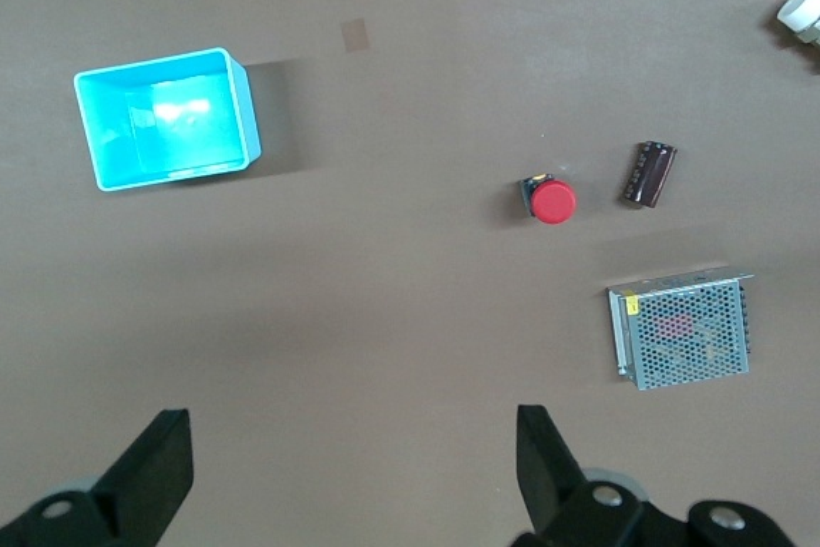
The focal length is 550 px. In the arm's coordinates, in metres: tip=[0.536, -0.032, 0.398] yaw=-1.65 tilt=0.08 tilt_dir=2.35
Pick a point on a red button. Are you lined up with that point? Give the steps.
Red button: pixel (553, 201)
Where the gripper would land: (403, 211)
Offset right in the picture ≈ 0.135 m
Offset up in the picture ≈ 0.019 m
Picture right, in the arm's axes = (cos(yaw), sin(yaw)) = (cos(-1.65), sin(-1.65)) = (-0.079, -0.997)
Picture up, in the arm's axes = (-sin(yaw), cos(yaw)) = (0.997, -0.079)
Move = offset right · picture right + offset up · picture up = 0.135 · (-0.079, -0.997) + 0.019 · (0.997, -0.079) = (0.008, -0.136) m
New position = tip + move = (0.536, -0.032) + (0.008, -0.136) = (0.544, -0.168) m
Length of the move = √(0.008² + (-0.136)²) = 0.136 m
Lined up (within 0.02 m)? 0.136 ≥ 0.02, so no
